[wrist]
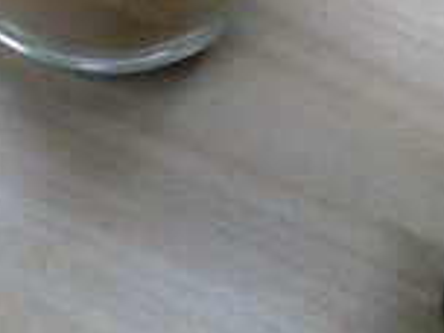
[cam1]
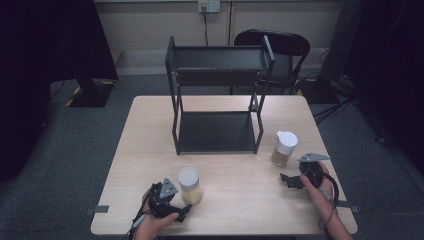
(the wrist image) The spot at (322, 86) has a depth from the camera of 16.0 centimeters.
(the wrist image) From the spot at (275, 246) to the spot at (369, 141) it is 3.6 centimeters.
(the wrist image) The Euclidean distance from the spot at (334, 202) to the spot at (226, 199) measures 2.3 centimeters.
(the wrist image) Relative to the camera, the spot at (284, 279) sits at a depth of 13.6 centimeters.
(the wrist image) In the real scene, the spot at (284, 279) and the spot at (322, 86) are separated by 5.0 centimeters, point to point.
